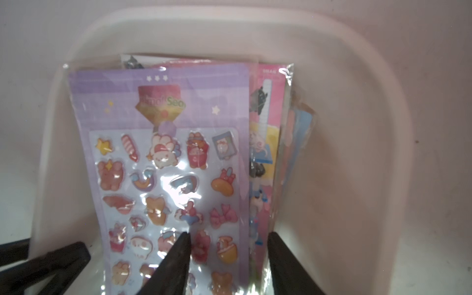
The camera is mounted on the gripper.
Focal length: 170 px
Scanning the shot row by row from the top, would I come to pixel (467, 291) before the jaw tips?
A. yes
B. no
B
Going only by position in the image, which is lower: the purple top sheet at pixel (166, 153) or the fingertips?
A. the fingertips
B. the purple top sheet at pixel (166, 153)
A
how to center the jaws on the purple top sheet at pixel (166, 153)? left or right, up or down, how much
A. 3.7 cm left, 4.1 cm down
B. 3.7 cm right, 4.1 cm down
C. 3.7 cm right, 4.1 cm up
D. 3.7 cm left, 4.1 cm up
D
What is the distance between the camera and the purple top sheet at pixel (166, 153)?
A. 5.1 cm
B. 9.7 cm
B
